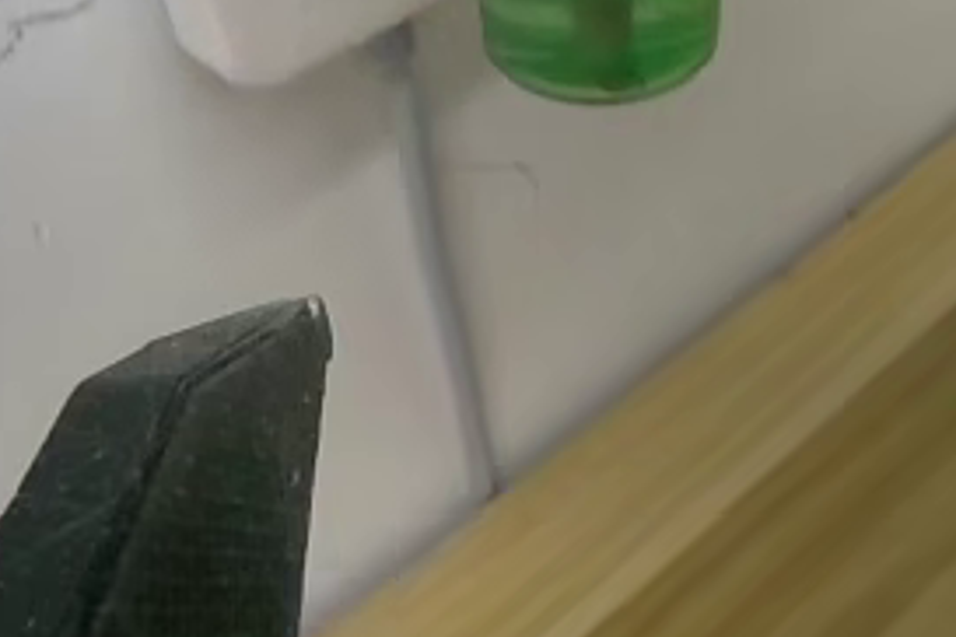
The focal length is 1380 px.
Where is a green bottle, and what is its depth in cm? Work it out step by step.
Location: (593, 15)
Opposite edges: (482, 6), (720, 2)
Size in the image = √((720 - 482)² + (6 - 2)²) = 238 px
True size ≈ 4.0 cm
Distance from the camera = focal length · true size / size in the image = 1380 · 4.0 / 238 = 23.2 cm
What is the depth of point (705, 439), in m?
0.428
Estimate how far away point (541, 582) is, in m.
0.389
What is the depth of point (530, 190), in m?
0.361
